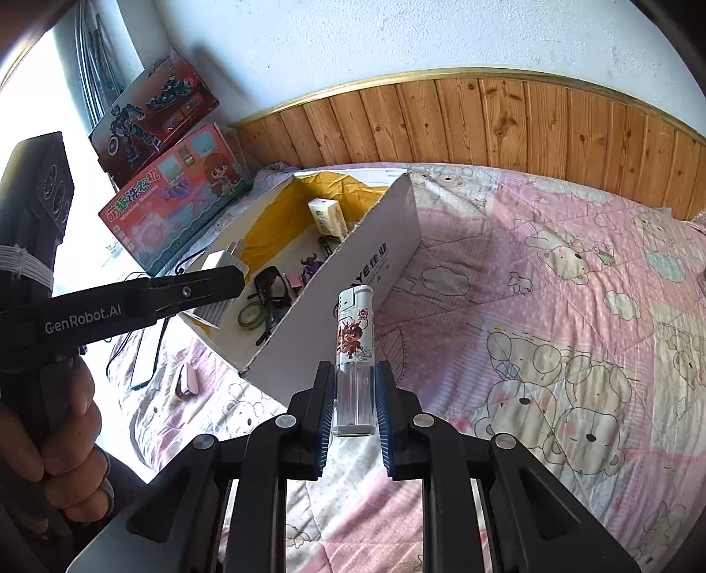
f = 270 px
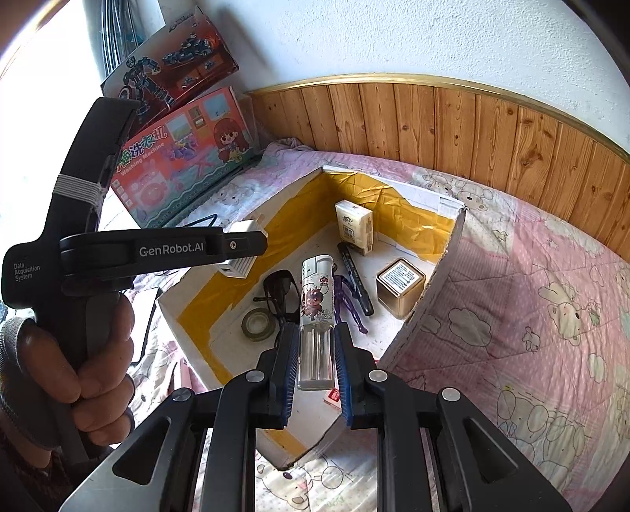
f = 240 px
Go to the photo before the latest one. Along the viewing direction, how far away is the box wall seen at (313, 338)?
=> 0.242 m.
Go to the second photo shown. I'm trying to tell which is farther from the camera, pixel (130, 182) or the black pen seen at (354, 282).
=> Pixel (130, 182).
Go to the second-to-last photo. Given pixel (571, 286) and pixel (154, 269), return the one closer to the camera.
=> Pixel (571, 286).
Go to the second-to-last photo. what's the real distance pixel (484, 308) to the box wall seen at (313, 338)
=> 0.199 m.
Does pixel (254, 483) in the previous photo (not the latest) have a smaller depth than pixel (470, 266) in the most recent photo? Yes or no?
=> Yes.
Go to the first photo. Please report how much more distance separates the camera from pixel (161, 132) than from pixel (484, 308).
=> 0.277 m.
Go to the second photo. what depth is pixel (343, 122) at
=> 0.558 m.
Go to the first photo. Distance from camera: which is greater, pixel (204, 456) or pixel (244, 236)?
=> Pixel (244, 236).
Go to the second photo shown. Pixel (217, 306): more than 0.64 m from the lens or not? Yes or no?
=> No.
